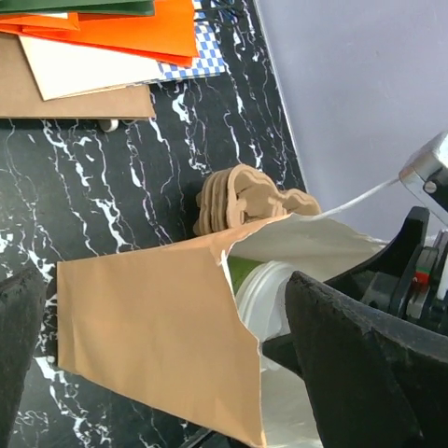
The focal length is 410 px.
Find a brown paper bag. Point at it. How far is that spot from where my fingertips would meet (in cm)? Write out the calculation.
Where the fingertips would meet: at (163, 276), depth ~ 14.9 cm
Brown paper bag: at (156, 340), depth ~ 29.2 cm
Forward = object depth - fingertip depth = 29.2 - 14.9 = 14.3 cm
Right of the fingertips ~ -0.8 cm
Down from the fingertips ~ 6.3 cm
Total distance = sqrt(forward**2 + right**2 + down**2) = sqrt(14.3**2 + (-0.8)**2 + 6.3**2) = 15.6 cm
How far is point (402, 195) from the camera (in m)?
0.656
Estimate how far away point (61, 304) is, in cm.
41.7
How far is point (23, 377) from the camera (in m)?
0.129
